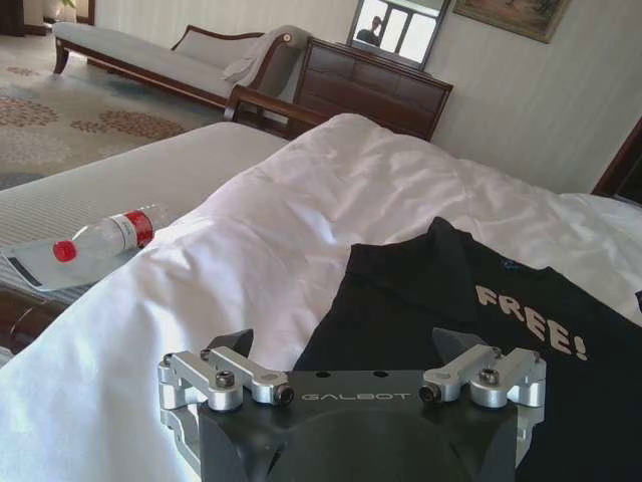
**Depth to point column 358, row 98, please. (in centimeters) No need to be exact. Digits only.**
312

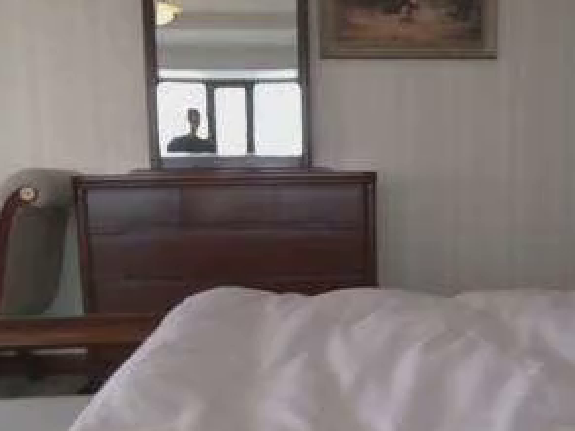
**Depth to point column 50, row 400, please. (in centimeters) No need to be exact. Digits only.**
150

